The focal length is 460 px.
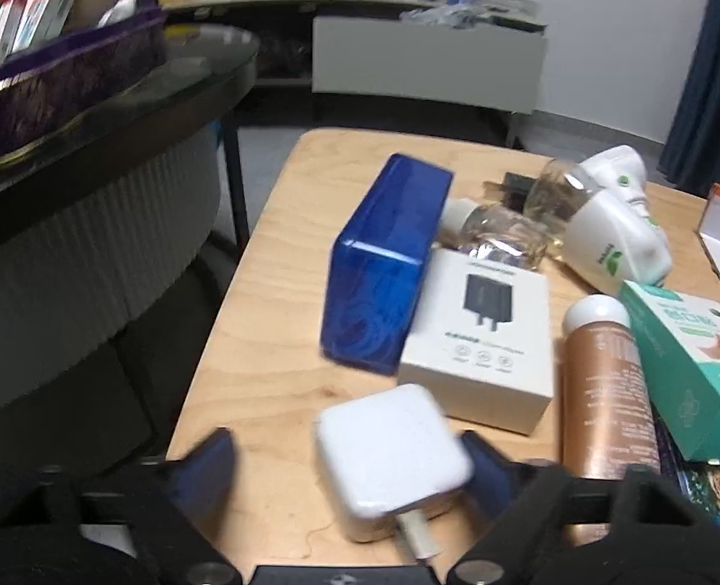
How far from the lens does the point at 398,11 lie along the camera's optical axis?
1.04m

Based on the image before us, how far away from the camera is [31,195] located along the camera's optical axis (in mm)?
199

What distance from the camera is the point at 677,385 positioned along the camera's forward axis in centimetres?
13.9

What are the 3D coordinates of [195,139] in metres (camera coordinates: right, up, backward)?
(-0.171, 0.164, -0.439)

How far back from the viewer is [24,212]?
199mm

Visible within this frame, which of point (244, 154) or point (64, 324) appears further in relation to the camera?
point (244, 154)

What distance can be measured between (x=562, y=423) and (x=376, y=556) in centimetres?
9.3

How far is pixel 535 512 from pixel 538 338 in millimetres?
102

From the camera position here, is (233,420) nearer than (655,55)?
Yes

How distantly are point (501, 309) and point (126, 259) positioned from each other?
12.60 inches

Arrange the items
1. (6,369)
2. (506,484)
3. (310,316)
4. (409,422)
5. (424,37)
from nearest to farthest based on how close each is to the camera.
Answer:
(506,484) < (409,422) < (310,316) < (6,369) < (424,37)

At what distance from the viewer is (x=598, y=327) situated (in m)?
0.17

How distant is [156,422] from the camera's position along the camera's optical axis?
1.611ft

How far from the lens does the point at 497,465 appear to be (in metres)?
0.11

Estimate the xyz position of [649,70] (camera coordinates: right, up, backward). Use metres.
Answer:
(1.102, 0.876, -1.333)

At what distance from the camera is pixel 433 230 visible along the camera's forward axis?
0.541 feet

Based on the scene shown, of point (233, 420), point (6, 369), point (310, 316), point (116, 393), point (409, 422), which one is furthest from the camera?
point (116, 393)

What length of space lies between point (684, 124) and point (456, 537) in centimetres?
178.6

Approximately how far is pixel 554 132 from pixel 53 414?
5.754ft

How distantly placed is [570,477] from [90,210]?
1.148ft

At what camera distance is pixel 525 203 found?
0.28 metres

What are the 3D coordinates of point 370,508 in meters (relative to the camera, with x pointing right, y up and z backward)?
(0.003, -0.057, -0.111)

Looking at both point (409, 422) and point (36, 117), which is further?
point (36, 117)
